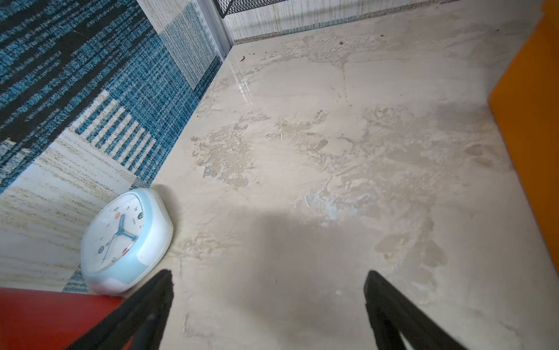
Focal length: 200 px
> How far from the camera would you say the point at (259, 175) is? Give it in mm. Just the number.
242
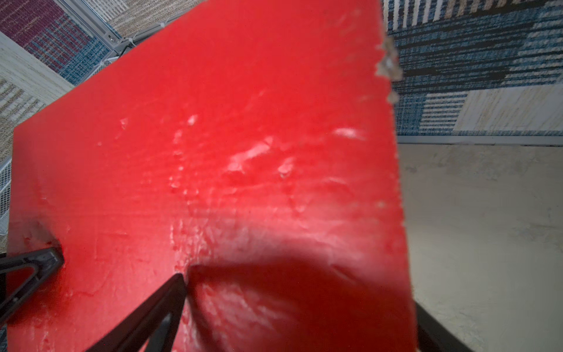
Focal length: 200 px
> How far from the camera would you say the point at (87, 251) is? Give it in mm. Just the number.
148
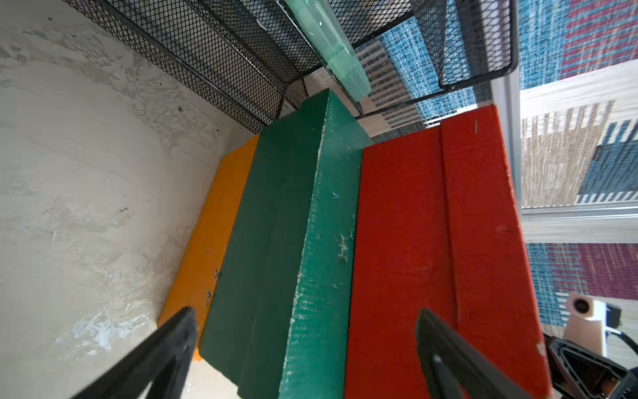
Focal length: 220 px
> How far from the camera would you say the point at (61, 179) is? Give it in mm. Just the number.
239
